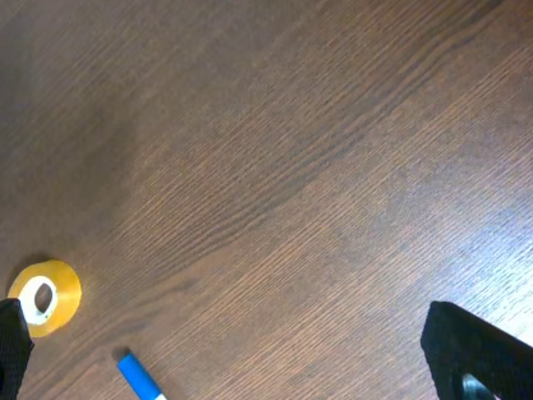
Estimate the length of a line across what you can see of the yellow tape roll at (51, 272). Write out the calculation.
Actual size ≈ 5.2 cm
Edge pixels: (31, 266), (64, 324)
Size in pixels = √((64 − 31)² + (324 − 266)²) = 67 px
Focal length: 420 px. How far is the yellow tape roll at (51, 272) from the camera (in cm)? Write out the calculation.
Distance from the camera = focal length × actual size ÷ size in pixels = 420 × 5.2 ÷ 67 = 32.6 cm
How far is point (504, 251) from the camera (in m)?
0.279
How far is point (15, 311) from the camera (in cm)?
8.9
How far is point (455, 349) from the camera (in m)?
0.082
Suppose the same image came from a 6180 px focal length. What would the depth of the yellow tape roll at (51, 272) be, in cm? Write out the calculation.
Distance from the camera = focal length × actual size ÷ size in pixels = 6180 × 5.2 ÷ 67 = 479.6 cm
